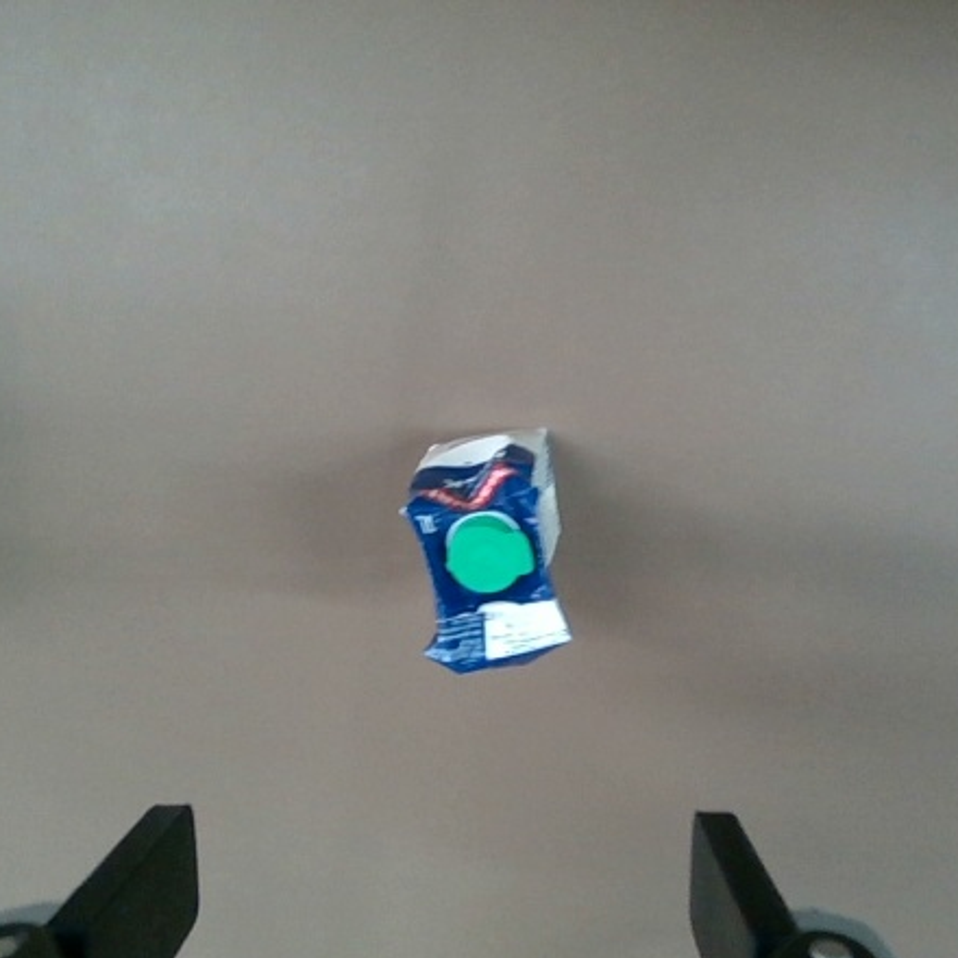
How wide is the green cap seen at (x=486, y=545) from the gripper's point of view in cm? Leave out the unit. 3.3
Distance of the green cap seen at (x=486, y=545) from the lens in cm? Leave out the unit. 34.7
